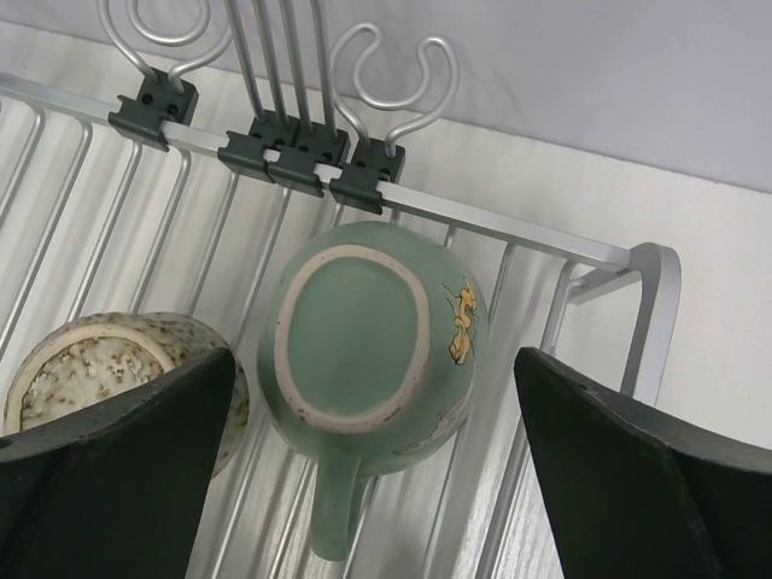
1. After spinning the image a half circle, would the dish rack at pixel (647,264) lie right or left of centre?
Left
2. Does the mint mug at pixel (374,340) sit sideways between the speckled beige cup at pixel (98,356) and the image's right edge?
Yes
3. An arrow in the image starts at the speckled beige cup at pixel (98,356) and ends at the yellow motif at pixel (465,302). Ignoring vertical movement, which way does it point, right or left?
Right
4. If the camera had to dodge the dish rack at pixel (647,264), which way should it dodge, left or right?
Left
